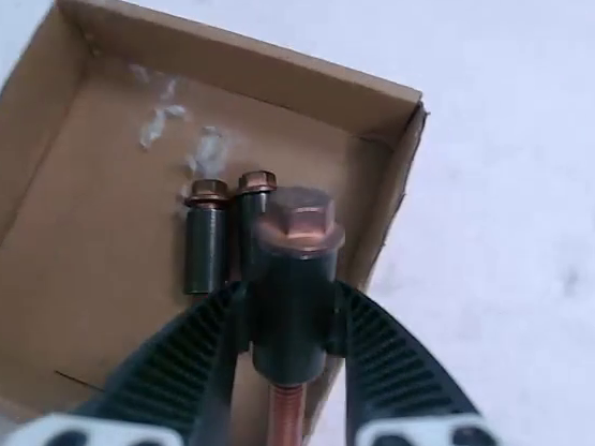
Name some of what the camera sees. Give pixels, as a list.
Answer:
- sleeved bolt (293,266)

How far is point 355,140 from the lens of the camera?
0.740 feet

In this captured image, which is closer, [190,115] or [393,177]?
[393,177]

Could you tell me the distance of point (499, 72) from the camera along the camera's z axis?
0.24 m

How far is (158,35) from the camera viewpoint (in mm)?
205

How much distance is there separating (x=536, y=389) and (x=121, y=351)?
6.87 inches

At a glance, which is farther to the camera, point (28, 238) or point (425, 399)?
point (28, 238)

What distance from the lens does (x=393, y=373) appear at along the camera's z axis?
0.09 metres

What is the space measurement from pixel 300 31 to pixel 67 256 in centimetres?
15.7

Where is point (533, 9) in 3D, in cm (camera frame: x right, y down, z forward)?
(12.2, -11.0, 24.6)

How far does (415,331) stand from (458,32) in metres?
0.15

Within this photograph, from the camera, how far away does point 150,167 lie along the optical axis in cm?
22.5

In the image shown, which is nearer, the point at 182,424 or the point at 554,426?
the point at 182,424

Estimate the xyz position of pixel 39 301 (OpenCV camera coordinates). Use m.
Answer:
(-0.112, 0.034, 0.213)

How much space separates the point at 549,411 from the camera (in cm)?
20.0

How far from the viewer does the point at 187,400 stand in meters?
0.08

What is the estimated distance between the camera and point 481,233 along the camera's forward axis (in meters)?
0.22

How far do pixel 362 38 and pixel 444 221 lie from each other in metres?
0.10
